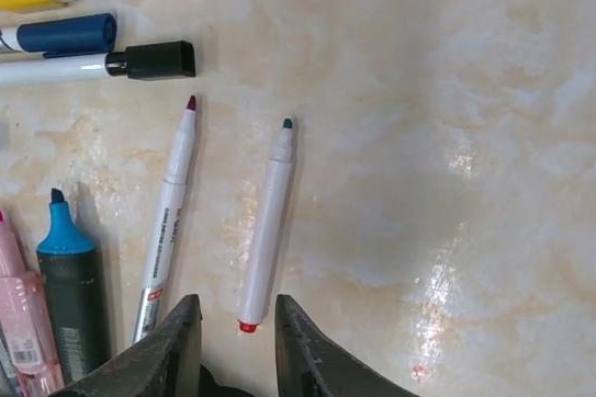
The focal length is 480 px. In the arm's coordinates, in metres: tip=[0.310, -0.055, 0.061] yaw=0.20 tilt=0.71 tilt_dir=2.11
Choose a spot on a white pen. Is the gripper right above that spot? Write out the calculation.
White pen: at (262, 252)
Spot straight below the gripper: (271, 268)
Gap right in the image ≈ -0.003 m
Gap up in the image ≈ 0.006 m
Image right, in the arm's axes = (cos(yaw), sin(yaw)) = (cos(0.20), sin(0.20)) = (0.980, 0.199)
Image up, in the arm's axes = (-sin(yaw), cos(yaw)) = (-0.199, 0.980)
Move = gap right × image right + gap up × image up = -0.003 × (0.980, 0.199) + 0.006 × (-0.199, 0.980) = (-0.004, 0.005) m
Goal = tip + move = (0.310, -0.055) + (-0.004, 0.005) = (0.306, -0.050) m
Distance to move = √((-0.004)² + 0.005²) = 0.006 m
Lined up (within 0.02 m)? 0.006 < 0.02, so yes
